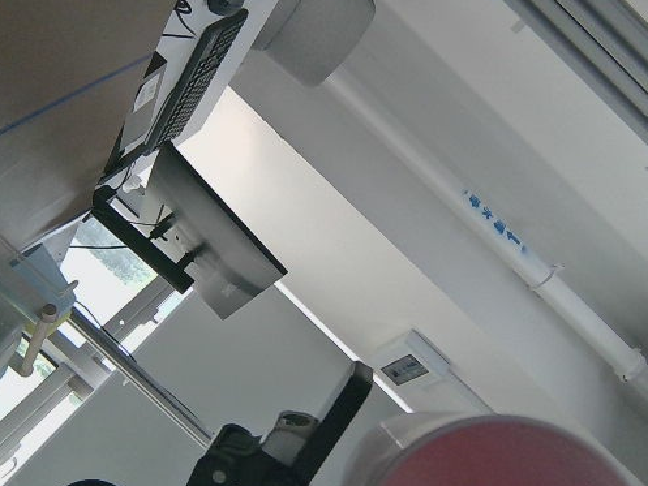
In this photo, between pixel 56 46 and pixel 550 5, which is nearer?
pixel 550 5

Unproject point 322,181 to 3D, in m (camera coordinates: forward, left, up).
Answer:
(2.463, 0.006, 0.250)

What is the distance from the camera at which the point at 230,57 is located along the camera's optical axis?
1.49 m

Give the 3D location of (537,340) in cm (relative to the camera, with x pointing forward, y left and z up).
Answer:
(263.9, -91.6, -41.9)

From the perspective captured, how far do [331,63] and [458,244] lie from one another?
0.97 metres

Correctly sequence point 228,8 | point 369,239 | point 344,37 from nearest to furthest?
point 228,8, point 344,37, point 369,239

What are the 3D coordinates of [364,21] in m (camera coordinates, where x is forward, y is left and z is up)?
(2.039, -0.136, 0.748)

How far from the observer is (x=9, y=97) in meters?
0.58

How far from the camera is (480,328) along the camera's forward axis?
2525 millimetres

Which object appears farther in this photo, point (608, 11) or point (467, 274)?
point (467, 274)

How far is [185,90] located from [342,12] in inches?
36.13

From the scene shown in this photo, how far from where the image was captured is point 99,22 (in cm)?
61.7

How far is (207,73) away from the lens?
4.509ft

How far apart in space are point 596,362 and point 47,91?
2687 millimetres

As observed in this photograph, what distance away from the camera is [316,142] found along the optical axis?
2.50 metres

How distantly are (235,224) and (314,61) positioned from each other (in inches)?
52.19

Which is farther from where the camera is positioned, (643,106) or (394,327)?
(394,327)

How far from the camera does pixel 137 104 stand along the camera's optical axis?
3.298 feet

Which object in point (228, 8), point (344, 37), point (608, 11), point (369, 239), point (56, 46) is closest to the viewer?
point (608, 11)

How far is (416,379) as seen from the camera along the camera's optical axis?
2.82m

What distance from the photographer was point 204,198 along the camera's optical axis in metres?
1.07

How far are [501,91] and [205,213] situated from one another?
6.246ft
